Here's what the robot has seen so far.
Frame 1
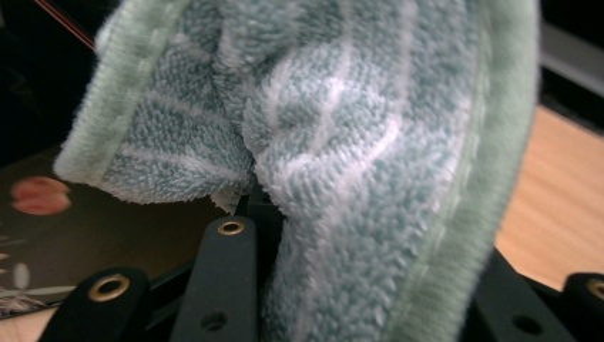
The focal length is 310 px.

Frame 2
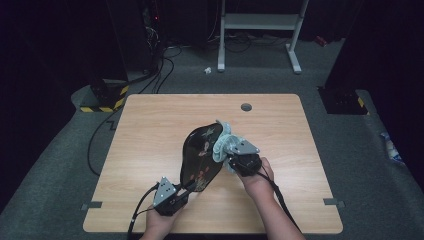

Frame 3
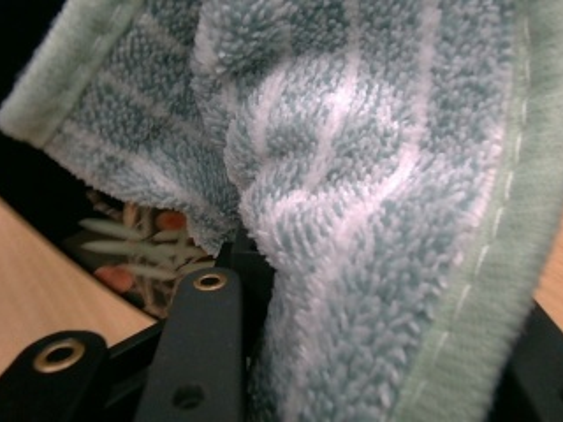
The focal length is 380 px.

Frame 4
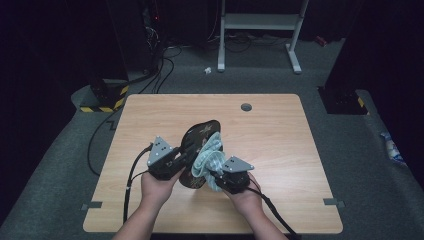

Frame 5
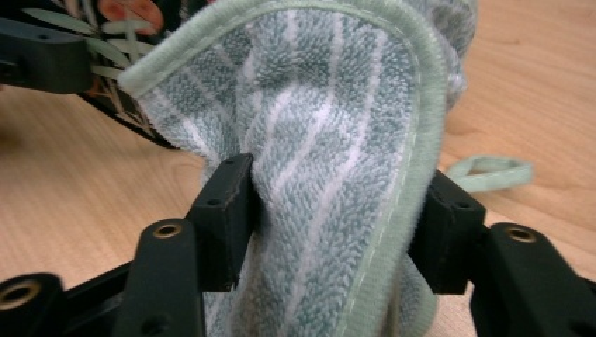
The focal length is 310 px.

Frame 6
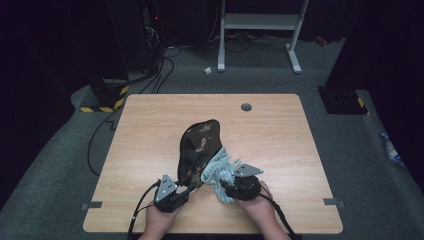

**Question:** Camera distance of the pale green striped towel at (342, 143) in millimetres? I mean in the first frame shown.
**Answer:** 65 millimetres

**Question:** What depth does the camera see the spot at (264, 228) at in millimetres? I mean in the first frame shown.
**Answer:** 87 millimetres

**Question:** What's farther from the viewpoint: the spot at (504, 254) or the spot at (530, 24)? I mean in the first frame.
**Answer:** the spot at (504, 254)

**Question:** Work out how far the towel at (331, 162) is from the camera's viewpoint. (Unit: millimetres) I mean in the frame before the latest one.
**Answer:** 80 millimetres

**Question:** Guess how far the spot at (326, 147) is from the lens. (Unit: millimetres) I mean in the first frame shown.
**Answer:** 66 millimetres

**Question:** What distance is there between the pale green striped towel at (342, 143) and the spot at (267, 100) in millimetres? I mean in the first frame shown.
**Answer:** 23 millimetres

